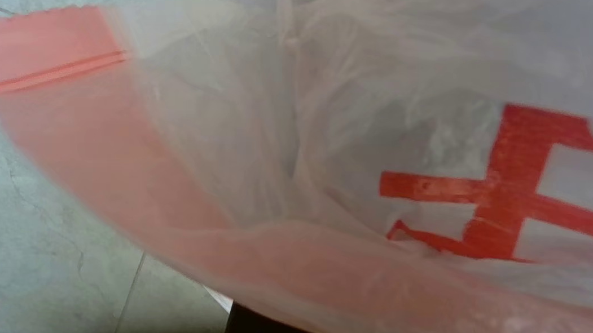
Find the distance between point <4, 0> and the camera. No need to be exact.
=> 29 centimeters
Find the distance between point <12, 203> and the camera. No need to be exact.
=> 39 centimeters
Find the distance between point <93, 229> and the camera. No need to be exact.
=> 42 centimeters
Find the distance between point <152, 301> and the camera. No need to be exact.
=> 50 centimeters
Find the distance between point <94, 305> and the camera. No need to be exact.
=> 50 centimeters
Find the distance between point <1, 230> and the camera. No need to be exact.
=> 41 centimeters
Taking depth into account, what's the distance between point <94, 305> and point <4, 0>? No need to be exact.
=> 39 centimeters
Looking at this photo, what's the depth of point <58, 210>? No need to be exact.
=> 40 centimeters
